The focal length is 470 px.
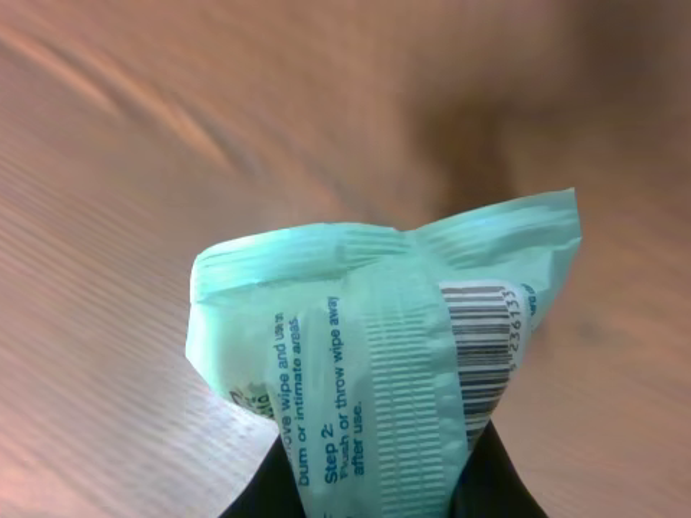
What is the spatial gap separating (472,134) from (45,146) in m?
0.190

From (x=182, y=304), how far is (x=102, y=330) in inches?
1.64

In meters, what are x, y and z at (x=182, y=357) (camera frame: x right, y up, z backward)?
(-0.074, -0.045, -0.212)

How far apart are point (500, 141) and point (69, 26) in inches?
7.61

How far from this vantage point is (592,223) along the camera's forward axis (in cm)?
18.3

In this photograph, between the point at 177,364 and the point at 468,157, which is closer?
the point at 468,157

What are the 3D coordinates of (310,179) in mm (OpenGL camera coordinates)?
(-15, 34, -197)

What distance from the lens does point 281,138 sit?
0.647ft

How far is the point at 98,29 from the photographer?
0.671 ft

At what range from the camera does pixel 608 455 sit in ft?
0.622

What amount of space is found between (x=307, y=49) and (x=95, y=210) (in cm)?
11.8

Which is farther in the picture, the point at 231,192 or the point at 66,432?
the point at 66,432

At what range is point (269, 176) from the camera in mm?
199

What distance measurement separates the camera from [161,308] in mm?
211

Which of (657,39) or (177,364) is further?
(177,364)

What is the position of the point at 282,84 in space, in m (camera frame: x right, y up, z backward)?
(-0.026, 0.073, -0.195)

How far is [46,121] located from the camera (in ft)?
0.694

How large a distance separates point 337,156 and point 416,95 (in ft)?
0.131

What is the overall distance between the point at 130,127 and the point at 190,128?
2.8 cm

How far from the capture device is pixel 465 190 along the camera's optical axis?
0.189 meters

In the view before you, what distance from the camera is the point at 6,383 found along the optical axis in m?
0.226
